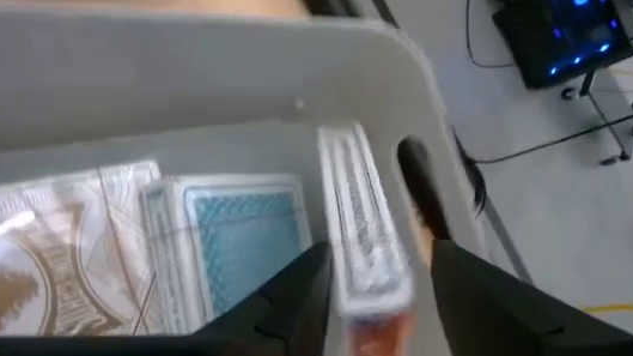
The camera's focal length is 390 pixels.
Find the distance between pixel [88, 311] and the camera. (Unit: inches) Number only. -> 5.2
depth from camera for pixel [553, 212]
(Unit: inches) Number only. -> 71.7
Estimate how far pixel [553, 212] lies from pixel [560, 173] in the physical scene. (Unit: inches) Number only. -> 10.1
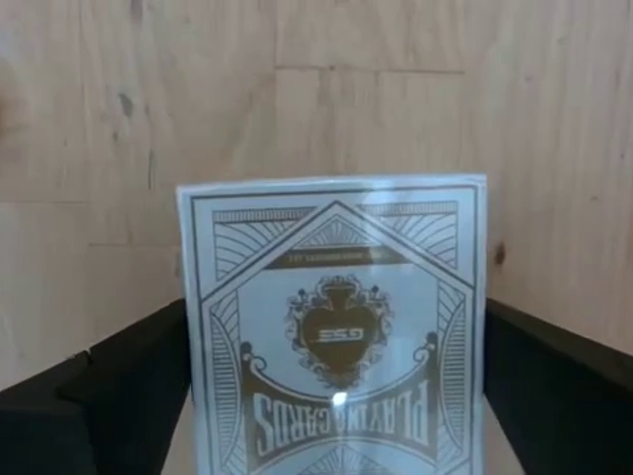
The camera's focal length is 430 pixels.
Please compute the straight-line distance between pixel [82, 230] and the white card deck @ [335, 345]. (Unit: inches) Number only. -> 2.7
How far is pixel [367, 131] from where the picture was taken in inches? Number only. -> 4.3
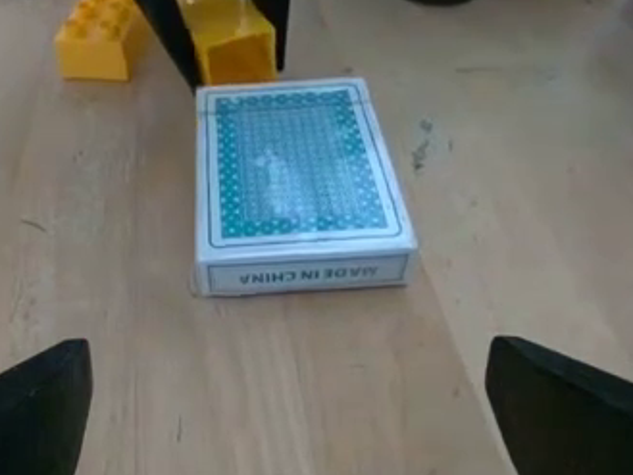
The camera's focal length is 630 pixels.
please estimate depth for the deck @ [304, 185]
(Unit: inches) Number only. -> 8.2
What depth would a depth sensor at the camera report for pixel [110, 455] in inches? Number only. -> 6.2
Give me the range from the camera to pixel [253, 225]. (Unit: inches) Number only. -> 7.6
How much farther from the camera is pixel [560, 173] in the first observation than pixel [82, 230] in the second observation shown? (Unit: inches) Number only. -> 72.4
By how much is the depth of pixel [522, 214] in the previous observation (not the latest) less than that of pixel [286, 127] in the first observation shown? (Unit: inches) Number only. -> 3.5
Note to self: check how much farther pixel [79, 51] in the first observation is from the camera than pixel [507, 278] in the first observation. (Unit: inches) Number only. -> 1.1
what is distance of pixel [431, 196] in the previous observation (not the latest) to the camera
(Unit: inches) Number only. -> 3.6
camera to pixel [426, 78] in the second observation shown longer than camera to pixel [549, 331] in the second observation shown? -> Yep
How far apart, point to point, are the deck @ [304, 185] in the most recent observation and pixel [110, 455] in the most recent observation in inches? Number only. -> 4.0
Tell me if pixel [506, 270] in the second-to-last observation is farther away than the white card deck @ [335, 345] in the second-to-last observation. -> Yep
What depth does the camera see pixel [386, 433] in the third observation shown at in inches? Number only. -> 6.6
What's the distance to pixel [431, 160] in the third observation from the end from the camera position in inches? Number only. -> 6.2
